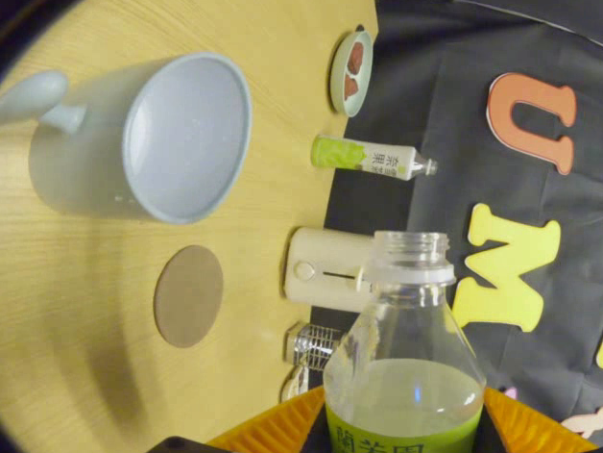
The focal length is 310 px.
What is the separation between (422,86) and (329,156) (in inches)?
16.03

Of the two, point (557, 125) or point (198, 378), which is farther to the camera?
point (557, 125)

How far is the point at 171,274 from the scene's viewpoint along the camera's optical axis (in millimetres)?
272

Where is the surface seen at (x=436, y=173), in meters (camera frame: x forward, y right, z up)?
(0.703, 0.321, 0.157)

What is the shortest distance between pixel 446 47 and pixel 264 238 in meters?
0.76

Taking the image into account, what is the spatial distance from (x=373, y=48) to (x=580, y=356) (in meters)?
1.27

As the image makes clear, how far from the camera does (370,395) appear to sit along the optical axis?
8.6 cm

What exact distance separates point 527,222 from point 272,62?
0.73 m

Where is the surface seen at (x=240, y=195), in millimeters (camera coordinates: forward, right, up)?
(374, -77, 43)

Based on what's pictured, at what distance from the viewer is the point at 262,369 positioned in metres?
0.50

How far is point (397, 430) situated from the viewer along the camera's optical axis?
75 mm

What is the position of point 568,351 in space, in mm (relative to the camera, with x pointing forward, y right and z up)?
(610, 799, -440)

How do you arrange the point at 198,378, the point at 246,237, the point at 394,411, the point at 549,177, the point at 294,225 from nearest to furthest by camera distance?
the point at 394,411 → the point at 198,378 → the point at 246,237 → the point at 294,225 → the point at 549,177

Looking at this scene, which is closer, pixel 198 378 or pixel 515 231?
pixel 198 378

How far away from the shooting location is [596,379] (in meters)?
0.56

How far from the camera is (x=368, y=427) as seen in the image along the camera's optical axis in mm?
80

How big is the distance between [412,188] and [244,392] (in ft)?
2.05

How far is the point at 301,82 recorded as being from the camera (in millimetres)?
440

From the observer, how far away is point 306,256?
49.0cm

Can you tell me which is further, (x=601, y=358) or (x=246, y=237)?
(x=601, y=358)

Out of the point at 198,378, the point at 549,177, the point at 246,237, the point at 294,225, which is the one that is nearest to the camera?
the point at 198,378

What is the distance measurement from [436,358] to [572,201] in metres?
0.87

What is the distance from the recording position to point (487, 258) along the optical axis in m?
0.69
